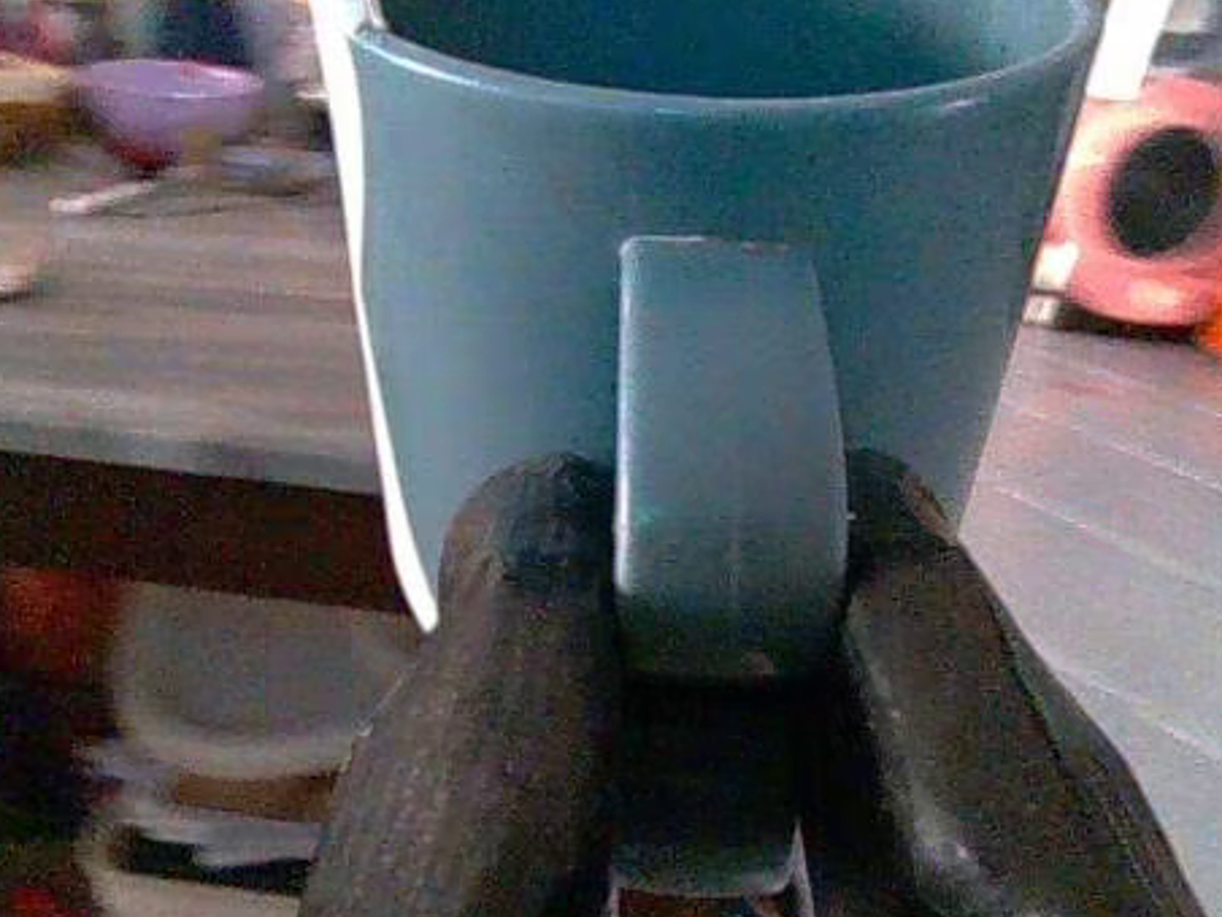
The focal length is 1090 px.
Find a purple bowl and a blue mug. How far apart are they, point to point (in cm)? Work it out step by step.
Purple bowl: pixel (158, 109), depth ~ 84.2 cm
Blue mug: pixel (698, 171), depth ~ 8.2 cm
Offset in the image plane ~ 42.7 cm
Depth offset = 84.2 - 8.2 = 76.0 cm
Straight-line distance = sqrt(offset in the image plane**2 + depth offset**2) = sqrt(42.7**2 + 76.0**2) = 87.2 cm
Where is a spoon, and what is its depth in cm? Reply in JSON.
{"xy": [6, 271], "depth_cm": 55.0}
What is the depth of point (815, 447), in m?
0.072
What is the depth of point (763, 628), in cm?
6.9
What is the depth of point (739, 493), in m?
0.069
